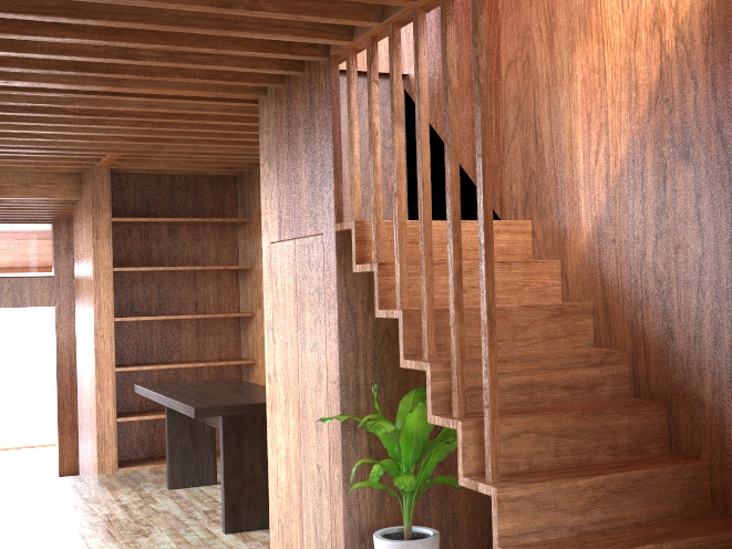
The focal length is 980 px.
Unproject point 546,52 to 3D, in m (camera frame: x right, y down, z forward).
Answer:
(0.75, -0.93, 4.10)

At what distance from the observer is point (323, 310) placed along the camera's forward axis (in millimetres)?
4204

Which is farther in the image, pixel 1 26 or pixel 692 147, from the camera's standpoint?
pixel 1 26

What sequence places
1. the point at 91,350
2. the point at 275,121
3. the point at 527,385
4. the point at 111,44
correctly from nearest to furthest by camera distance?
the point at 527,385 < the point at 111,44 < the point at 275,121 < the point at 91,350

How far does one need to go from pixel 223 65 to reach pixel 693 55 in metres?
1.96

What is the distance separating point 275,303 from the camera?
480 cm

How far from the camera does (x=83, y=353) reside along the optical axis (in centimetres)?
786

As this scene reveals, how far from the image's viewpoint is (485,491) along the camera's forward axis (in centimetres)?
300

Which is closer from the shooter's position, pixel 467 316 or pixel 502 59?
pixel 467 316

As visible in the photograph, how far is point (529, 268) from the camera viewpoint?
3972 millimetres

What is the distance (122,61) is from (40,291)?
6010mm

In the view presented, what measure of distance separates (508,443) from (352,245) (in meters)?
1.10

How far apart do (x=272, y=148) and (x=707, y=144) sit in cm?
221

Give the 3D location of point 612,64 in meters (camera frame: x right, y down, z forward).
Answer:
(0.93, -0.79, 3.70)

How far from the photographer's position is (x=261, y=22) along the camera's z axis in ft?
12.2

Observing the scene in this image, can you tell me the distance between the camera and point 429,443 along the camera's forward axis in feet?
12.5

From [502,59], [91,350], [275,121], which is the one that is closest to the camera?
[502,59]

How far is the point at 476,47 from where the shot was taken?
10.1 ft

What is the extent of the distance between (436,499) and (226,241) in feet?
14.4

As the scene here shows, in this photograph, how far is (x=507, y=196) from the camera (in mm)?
4394

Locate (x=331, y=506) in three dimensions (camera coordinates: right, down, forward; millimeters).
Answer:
(-146, 985, 4168)

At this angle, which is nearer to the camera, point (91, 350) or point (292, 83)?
point (292, 83)

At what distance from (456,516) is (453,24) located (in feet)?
7.01
